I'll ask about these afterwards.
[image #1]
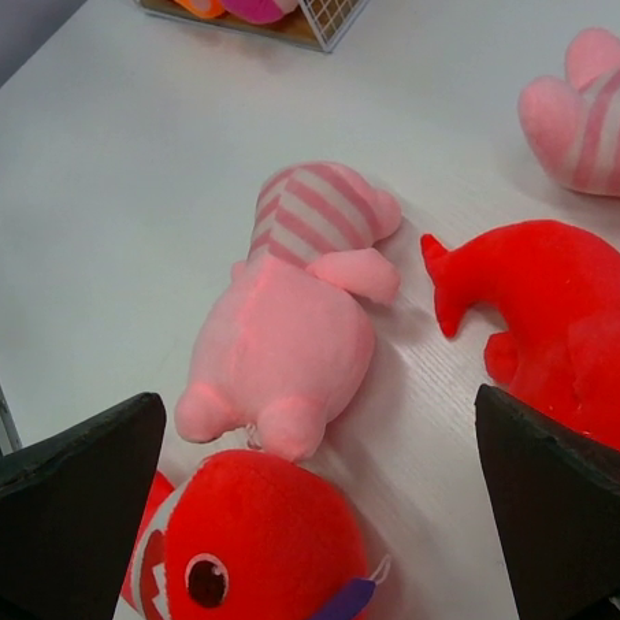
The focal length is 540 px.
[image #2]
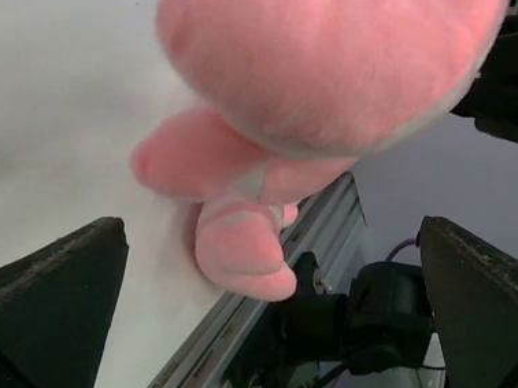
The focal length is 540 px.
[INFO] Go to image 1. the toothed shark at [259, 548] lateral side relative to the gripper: left
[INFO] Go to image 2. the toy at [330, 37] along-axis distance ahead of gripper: 0.4 inches
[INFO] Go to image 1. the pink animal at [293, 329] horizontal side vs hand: left
